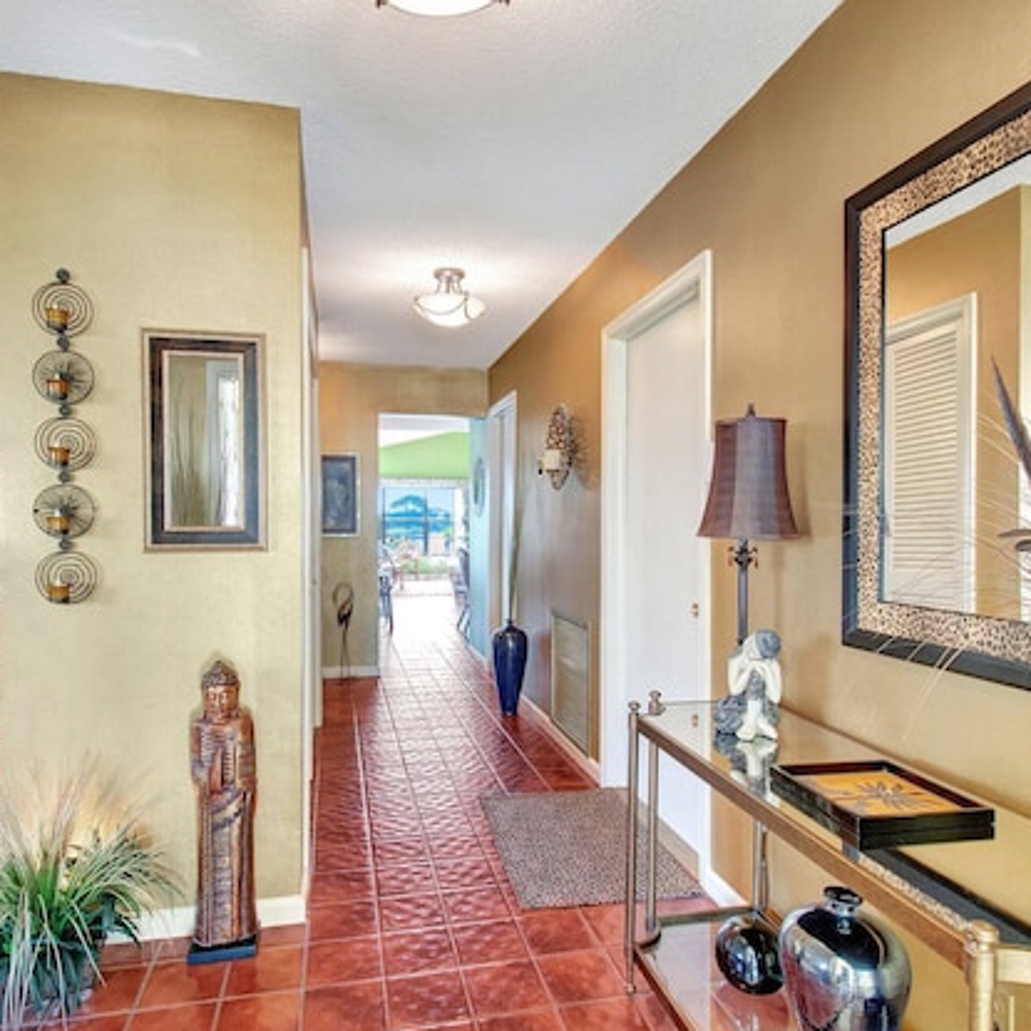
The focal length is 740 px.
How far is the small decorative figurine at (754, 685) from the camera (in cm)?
186.0
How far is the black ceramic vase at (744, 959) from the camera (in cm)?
188.8
